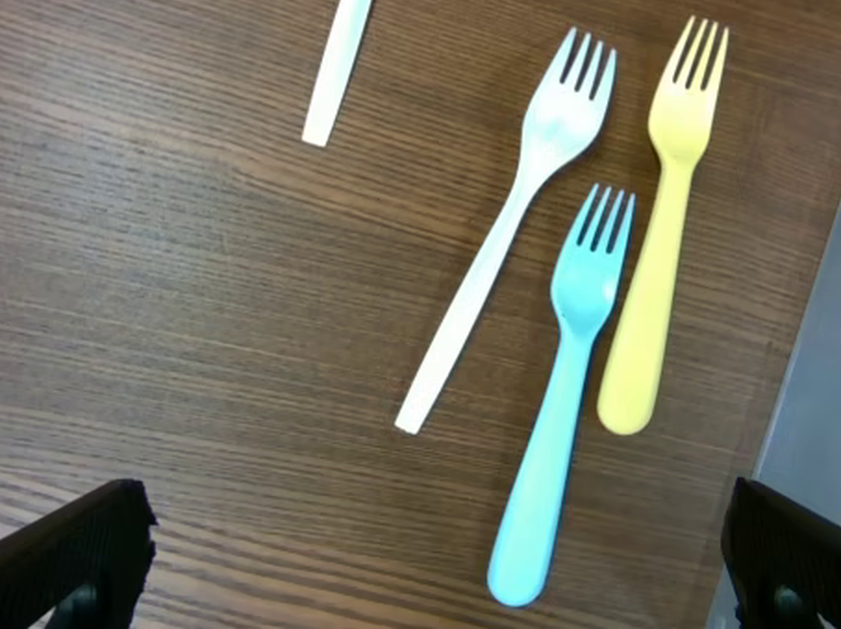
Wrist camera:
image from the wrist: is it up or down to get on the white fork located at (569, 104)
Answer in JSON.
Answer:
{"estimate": "up"}
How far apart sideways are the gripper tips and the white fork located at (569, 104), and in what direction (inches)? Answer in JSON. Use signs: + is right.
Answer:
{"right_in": 1.9}
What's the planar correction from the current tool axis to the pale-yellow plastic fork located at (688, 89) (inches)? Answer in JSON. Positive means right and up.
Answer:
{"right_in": 3.8, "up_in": 1.7}
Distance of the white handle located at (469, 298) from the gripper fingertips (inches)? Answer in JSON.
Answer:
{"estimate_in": 5.3}
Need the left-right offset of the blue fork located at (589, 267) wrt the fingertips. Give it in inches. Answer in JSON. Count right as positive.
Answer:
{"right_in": 2.3}
